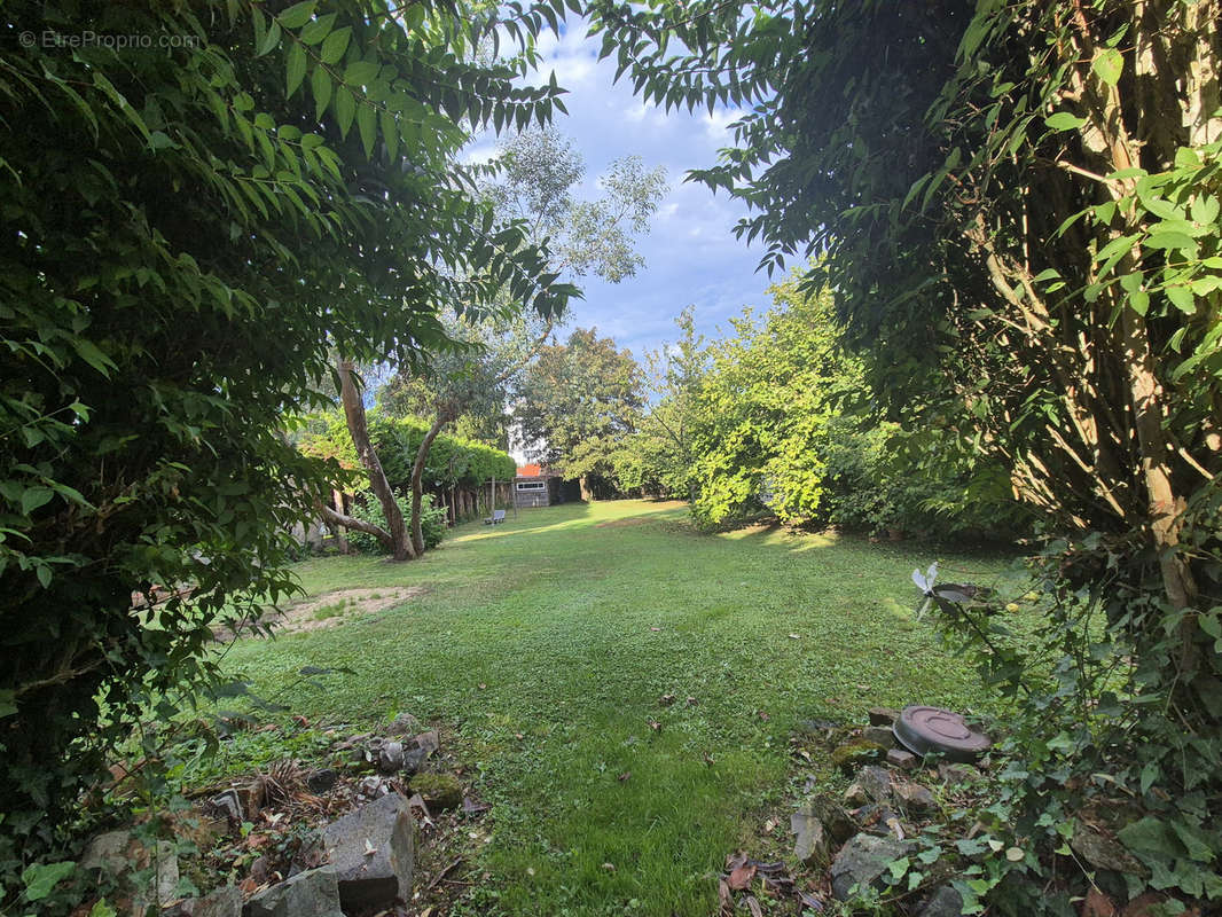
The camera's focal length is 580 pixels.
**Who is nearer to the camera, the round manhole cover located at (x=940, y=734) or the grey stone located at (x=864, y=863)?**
grey stone

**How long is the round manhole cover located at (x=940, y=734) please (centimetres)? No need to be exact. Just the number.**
43

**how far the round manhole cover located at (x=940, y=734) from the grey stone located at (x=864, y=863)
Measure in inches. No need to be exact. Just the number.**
35

